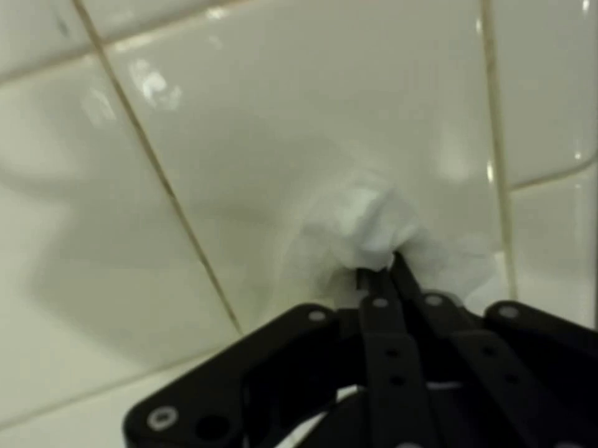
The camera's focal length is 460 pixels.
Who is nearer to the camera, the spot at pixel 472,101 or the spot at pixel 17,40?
the spot at pixel 17,40

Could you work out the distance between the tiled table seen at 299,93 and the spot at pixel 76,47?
0.064 meters

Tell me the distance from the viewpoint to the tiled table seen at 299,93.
0.141 meters

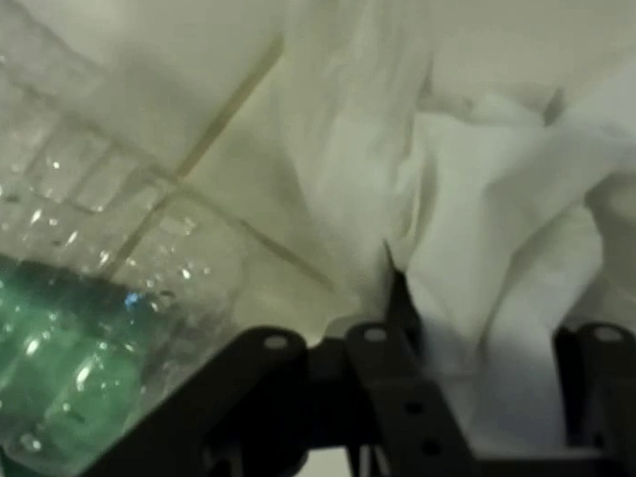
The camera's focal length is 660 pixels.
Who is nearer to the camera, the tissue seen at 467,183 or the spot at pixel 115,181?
the tissue seen at 467,183

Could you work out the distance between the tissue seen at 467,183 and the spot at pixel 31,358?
0.105 meters

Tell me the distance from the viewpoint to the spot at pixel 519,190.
0.137 meters

